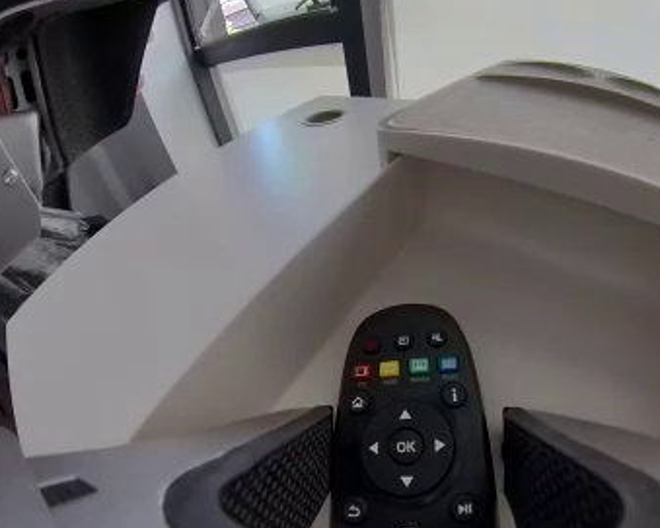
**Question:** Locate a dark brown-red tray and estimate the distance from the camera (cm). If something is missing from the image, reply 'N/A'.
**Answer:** N/A

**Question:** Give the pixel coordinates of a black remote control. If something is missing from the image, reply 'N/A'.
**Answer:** [409, 493]

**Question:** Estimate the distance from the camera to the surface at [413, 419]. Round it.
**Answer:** 10 cm

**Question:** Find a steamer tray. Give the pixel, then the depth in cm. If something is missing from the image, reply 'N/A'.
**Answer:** N/A

